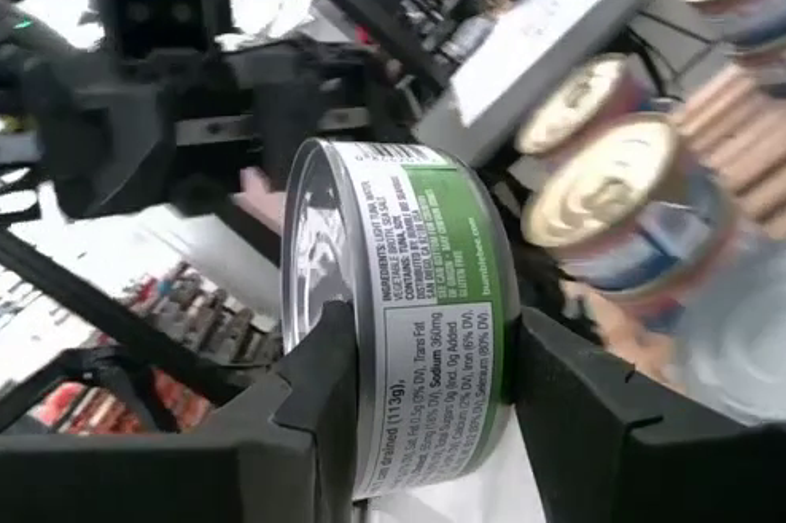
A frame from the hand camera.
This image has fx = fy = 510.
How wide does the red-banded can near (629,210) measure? roughly 3.0 inches
